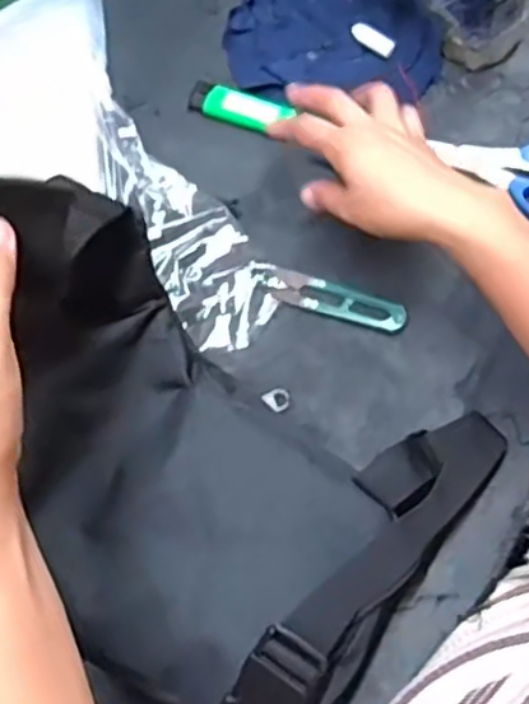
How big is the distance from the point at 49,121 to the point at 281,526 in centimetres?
35.9

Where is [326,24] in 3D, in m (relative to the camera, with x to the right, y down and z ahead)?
(0.050, -0.259, 0.578)

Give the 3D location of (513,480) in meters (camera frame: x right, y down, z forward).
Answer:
(0.153, 0.078, 0.458)

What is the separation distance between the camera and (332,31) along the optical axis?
1.885 ft

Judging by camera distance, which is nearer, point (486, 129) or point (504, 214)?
point (504, 214)

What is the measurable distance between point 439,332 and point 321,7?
286 mm

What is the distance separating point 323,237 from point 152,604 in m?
0.258

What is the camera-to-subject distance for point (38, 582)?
0.317m

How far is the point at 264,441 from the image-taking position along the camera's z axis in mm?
417

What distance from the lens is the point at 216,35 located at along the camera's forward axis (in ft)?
1.960

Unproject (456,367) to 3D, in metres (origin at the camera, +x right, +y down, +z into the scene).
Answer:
(0.126, 0.009, 0.486)

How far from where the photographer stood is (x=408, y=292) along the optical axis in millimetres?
502

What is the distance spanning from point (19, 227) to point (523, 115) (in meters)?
0.396

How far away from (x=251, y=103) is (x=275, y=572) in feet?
1.128

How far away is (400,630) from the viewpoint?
1.428ft

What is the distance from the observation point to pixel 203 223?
0.531 m

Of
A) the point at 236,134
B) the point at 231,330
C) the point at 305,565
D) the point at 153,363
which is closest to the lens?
the point at 305,565

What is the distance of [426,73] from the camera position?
1.839 ft

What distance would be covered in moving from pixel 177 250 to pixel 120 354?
118 millimetres

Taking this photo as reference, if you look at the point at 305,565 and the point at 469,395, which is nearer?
the point at 305,565

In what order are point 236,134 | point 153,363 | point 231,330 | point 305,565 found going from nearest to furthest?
point 305,565, point 153,363, point 231,330, point 236,134

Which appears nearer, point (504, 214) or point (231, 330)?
point (504, 214)

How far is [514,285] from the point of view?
1.333 ft
